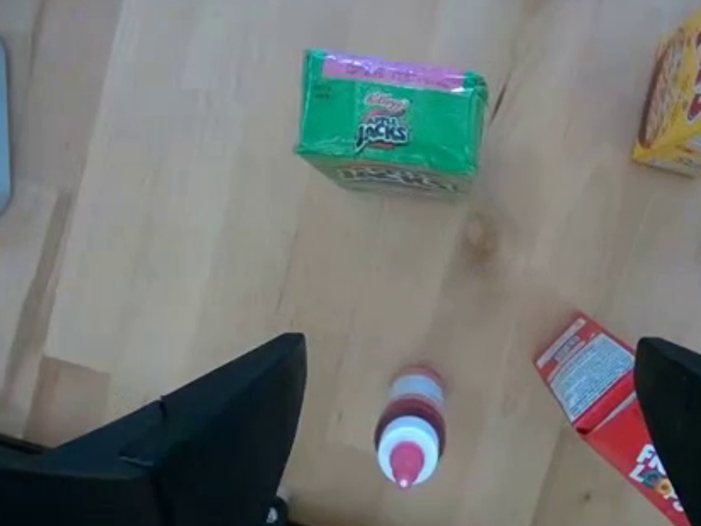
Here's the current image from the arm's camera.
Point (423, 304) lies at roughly 33 cm from the camera.
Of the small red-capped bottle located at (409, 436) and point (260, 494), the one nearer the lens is point (260, 494).
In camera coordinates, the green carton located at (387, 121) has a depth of 21 cm.
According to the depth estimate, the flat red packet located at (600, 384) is 21 cm from the camera.
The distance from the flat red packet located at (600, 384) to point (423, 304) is 13 cm.
